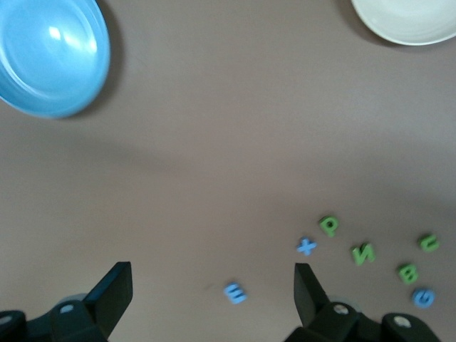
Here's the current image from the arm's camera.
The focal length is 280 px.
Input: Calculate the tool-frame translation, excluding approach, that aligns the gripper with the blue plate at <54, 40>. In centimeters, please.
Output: 23.8 centimeters left, 23.0 centimeters up
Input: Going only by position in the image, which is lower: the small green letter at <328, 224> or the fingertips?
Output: the fingertips
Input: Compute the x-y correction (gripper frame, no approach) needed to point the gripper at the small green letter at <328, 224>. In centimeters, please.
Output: 17.1 centimeters right, 4.4 centimeters down
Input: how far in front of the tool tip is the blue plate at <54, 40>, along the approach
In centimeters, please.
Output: 24.3 centimeters
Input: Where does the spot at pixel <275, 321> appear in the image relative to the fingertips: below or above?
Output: below
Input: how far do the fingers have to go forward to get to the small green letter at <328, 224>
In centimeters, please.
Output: 28.3 centimeters
